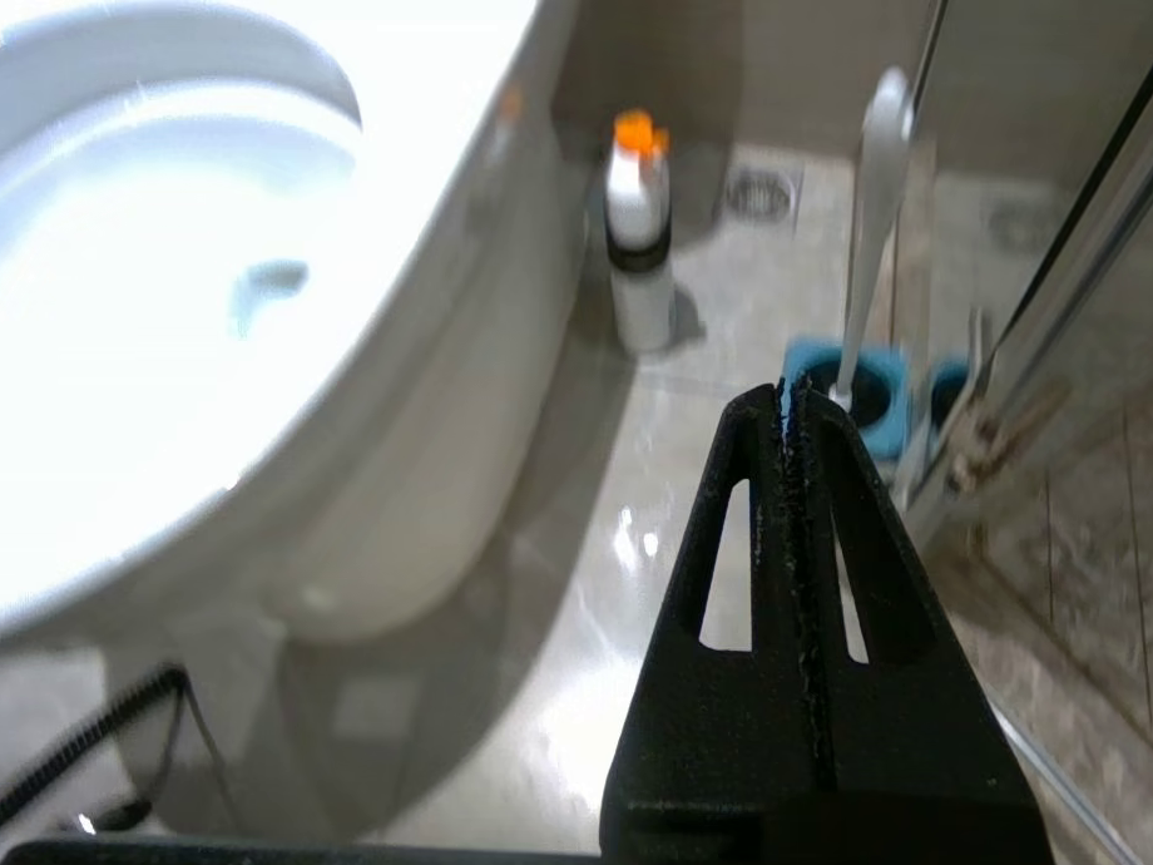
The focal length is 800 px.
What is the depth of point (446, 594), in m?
0.748
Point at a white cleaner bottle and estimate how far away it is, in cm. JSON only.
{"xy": [639, 158], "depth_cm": 62.4}
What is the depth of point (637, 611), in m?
0.737
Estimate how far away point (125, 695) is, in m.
0.706
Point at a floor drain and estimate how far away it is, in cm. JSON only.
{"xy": [756, 189], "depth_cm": 96.3}
